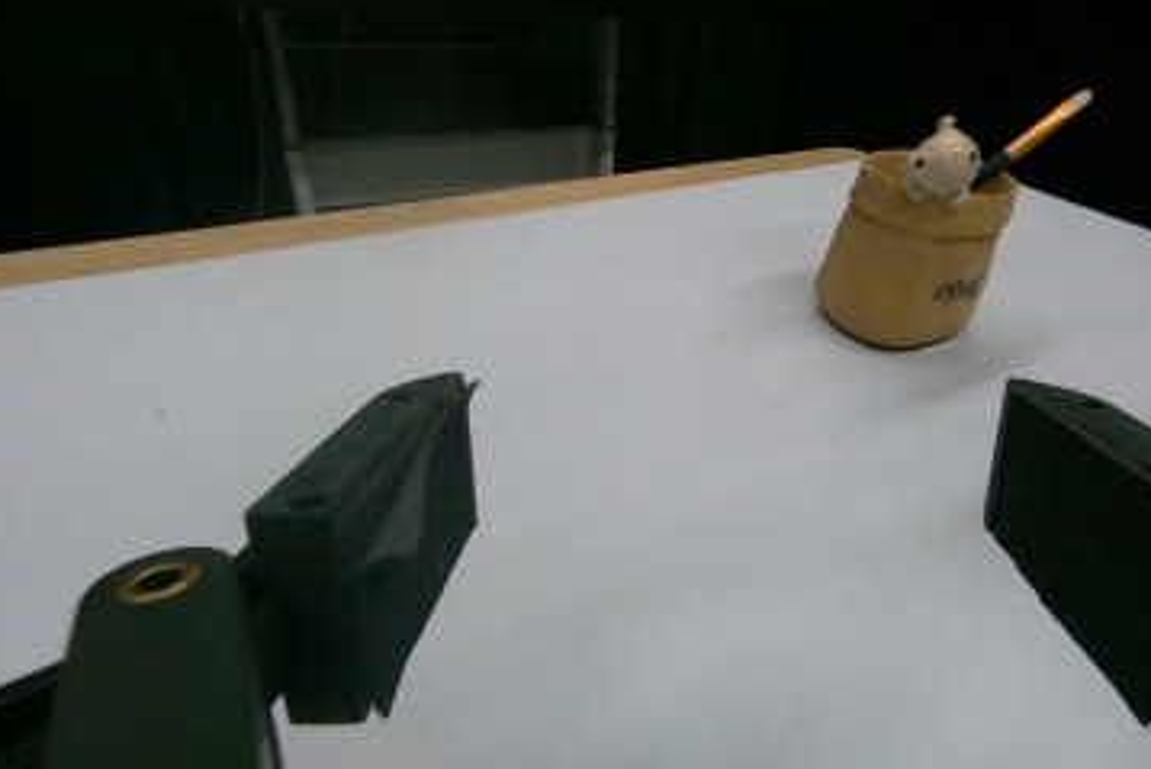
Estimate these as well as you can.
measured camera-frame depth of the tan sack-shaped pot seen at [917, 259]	32 cm
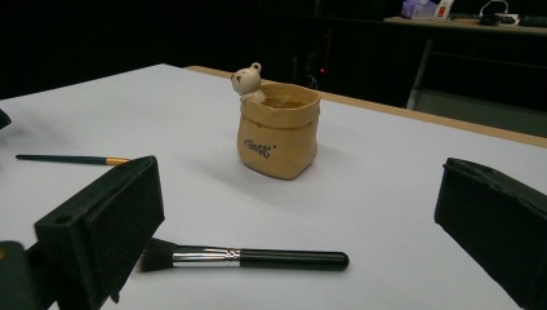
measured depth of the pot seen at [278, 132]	26 cm
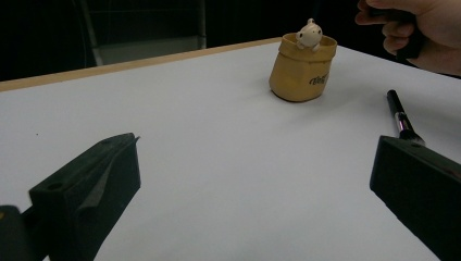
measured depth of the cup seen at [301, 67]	31 cm
